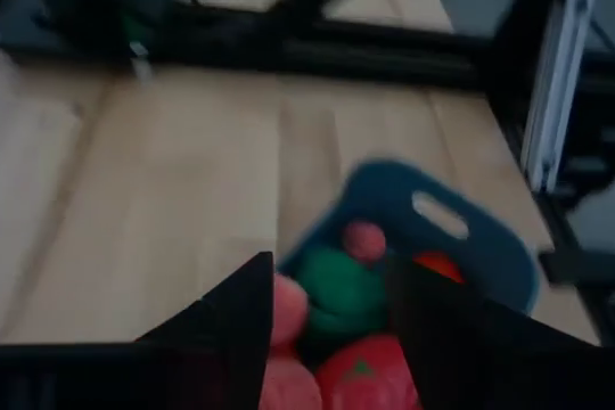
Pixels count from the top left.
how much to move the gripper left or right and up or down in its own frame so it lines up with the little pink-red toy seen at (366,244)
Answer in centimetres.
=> Go 2.8 cm right and 3.2 cm down.
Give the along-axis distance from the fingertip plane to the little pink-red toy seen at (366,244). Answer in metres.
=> About 0.086 m, forward only.
